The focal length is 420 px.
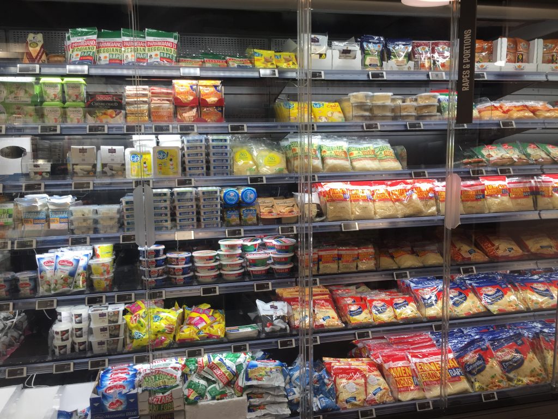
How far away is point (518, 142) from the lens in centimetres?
286

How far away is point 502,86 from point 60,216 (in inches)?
113

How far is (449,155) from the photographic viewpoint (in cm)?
235

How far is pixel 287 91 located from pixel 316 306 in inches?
54.1

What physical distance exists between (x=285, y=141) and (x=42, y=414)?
202 centimetres

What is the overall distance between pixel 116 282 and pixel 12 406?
764 millimetres

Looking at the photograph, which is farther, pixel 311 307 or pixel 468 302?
pixel 468 302

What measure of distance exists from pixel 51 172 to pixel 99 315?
2.67 ft

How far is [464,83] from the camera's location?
2.27m

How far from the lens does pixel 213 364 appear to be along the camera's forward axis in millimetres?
2350

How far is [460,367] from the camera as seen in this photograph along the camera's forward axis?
247 centimetres

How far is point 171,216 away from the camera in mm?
2453

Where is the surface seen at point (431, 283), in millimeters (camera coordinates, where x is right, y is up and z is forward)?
(1009, -491, 2781)

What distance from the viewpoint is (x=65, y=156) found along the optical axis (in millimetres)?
2352

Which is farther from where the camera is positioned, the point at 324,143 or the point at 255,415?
the point at 324,143

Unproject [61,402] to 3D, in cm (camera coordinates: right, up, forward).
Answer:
(-117, -103, 226)

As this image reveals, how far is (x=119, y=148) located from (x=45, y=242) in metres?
0.62

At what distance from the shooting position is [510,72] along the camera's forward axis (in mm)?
2555

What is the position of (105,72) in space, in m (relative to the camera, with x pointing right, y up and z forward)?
(-0.89, 0.70, 2.17)

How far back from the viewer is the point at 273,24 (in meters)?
2.59
